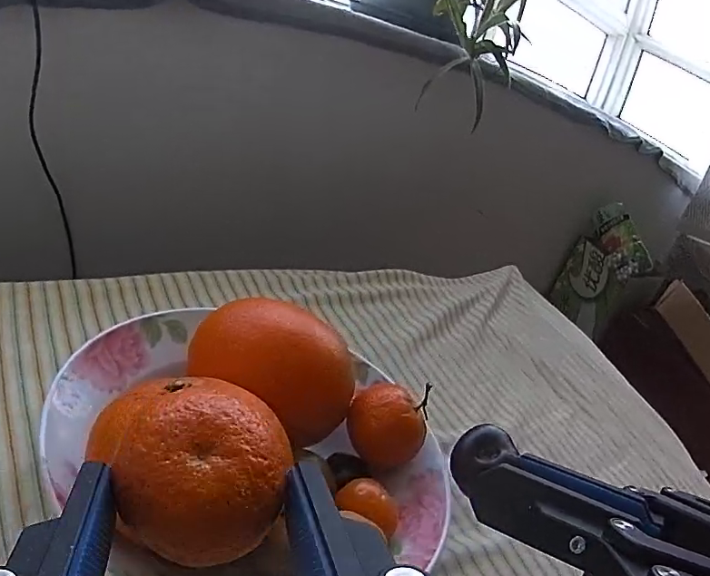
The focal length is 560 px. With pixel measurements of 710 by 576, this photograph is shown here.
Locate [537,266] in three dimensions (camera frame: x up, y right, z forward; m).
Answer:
(0.038, 0.299, 0.871)

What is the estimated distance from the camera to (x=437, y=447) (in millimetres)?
254

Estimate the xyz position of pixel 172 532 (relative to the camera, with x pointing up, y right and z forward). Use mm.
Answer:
(-47, -33, 96)

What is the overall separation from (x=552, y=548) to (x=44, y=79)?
0.424m

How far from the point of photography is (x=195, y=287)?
0.348 metres

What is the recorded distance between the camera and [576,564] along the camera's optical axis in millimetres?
132

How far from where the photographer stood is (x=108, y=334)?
0.236 m

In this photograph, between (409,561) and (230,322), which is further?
(230,322)

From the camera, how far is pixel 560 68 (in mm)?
1781

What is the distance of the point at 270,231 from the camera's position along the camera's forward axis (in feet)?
1.824

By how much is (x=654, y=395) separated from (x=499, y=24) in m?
0.630

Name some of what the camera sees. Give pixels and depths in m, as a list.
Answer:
- mandarin [199, 473]: 0.098 m

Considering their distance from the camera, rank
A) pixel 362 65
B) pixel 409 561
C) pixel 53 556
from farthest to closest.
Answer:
pixel 362 65 → pixel 409 561 → pixel 53 556

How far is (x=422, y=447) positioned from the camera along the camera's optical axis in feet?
0.839

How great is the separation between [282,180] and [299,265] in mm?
109

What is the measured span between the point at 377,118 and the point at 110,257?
29.5cm

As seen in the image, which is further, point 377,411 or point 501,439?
point 377,411

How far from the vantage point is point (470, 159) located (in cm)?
65.1
